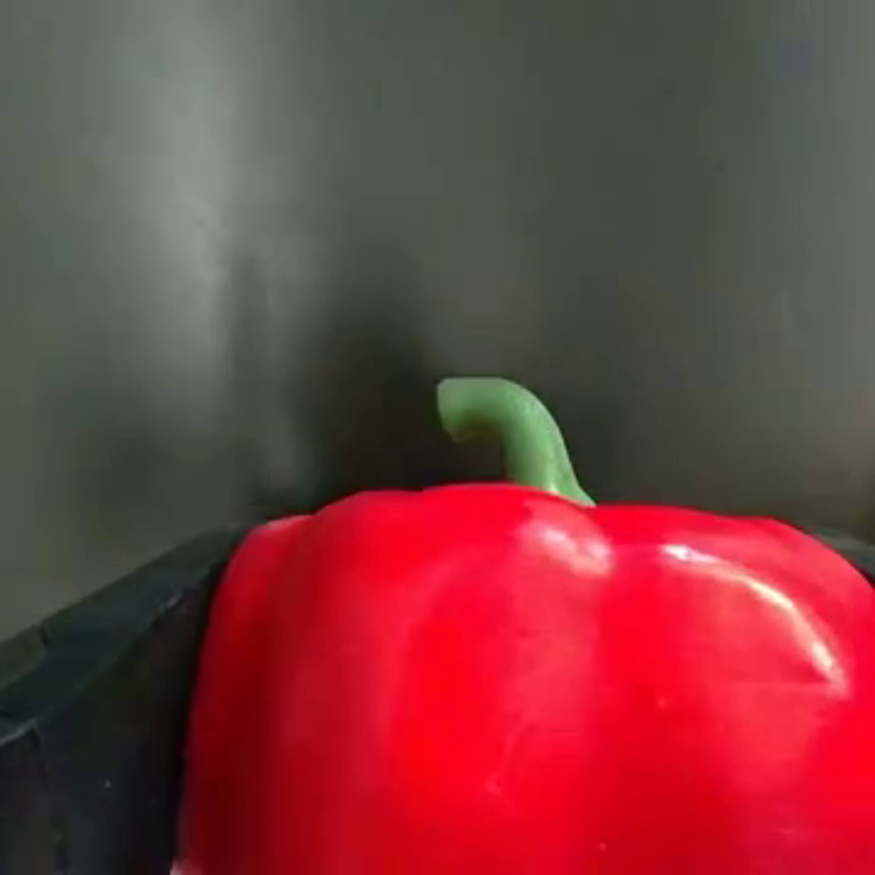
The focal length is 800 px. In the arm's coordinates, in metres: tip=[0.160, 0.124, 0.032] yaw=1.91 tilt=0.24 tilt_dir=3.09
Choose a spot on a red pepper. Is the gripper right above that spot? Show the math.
Red pepper: at (552, 669)
Going straight down, the gripper lands at: (543, 574)
Offset right in the picture ≈ -0.007 m
Offset up in the picture ≈ 0.006 m (as if seen from straight overhead; perspective puts the point's pixel below the landing spot)
Picture right, in the arm's axes = (cos(yaw), sin(yaw)) = (cos(1.91), sin(1.91)) = (-0.333, 0.943)
Picture up, in the arm's axes = (-sin(yaw), cos(yaw)) = (-0.943, -0.333)
Move = offset right × picture right + offset up × picture up = -0.007 × (-0.333, 0.943) + 0.006 × (-0.943, -0.333) = (-0.003, -0.009) m
New position = tip + move = (0.160, 0.124) + (-0.003, -0.009) = (0.157, 0.115) m
Distance to move = √((-0.003)² + (-0.009)²) = 0.009 m
Lined up (within 0.02 m)? 0.009 < 0.02, so yes
